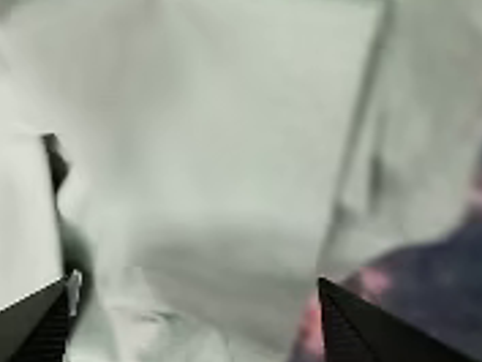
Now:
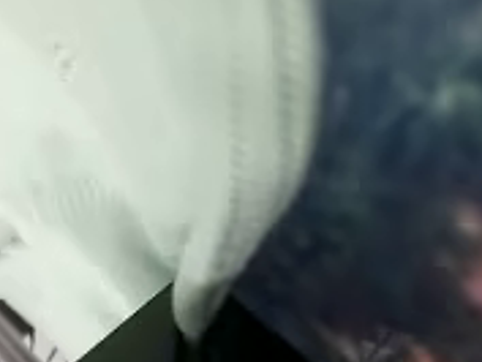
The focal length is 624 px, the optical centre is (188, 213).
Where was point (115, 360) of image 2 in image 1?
on the gripper
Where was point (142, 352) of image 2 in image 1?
on the gripper
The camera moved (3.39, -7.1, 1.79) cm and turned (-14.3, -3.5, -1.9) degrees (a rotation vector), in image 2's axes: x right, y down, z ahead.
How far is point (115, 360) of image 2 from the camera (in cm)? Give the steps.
Match in image 1: it moves with the camera, so can't triangulate
Depth ~ 14.3 cm
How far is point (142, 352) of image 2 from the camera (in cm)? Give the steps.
Match in image 1: it moves with the camera, so can't triangulate
Depth ~ 14.3 cm
